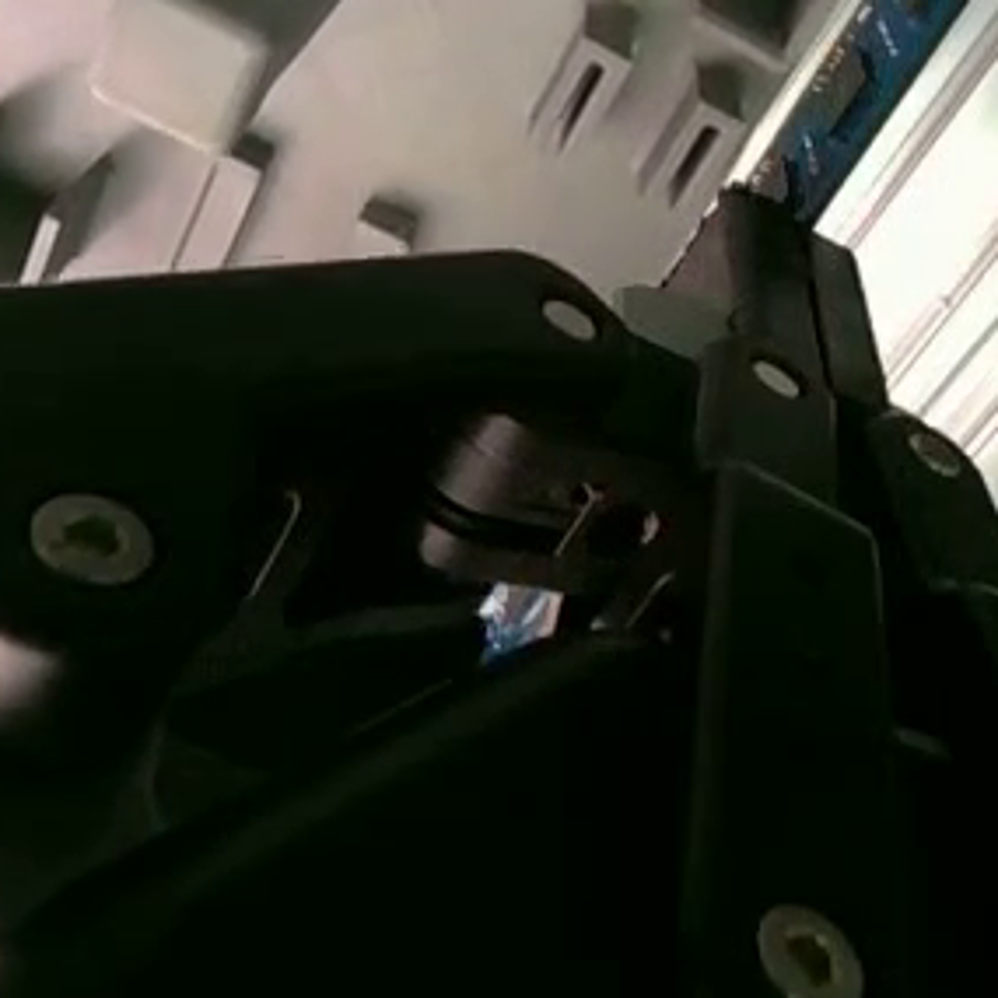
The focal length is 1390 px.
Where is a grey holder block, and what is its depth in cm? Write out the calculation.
Location: (579, 99)
Endpoints: (553, 150), (626, 3)
Apparent span = √((626 - 553)² + (150 - 3)²) = 164 px
Real span ≈ 4.6 cm
Depth = focal length · real span / apparent span = 1390 · 4.6 / 164 = 39.0 cm
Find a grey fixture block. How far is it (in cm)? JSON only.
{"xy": [211, 15], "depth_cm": 25.0}
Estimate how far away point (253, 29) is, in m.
0.25
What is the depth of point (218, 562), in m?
0.08
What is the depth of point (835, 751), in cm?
8.0
